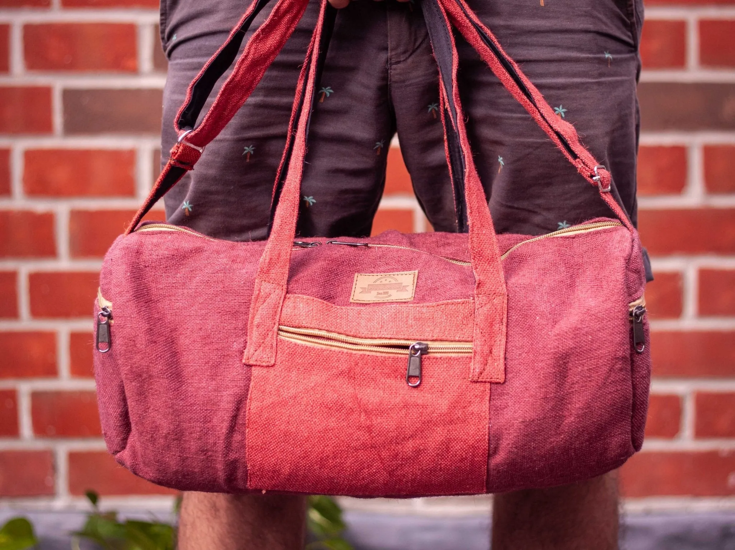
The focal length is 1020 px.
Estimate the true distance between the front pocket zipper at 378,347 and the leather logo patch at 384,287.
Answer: 0.068 meters.
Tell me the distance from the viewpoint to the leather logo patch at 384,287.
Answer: 0.962 meters.
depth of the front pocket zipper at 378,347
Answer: 0.920 meters.
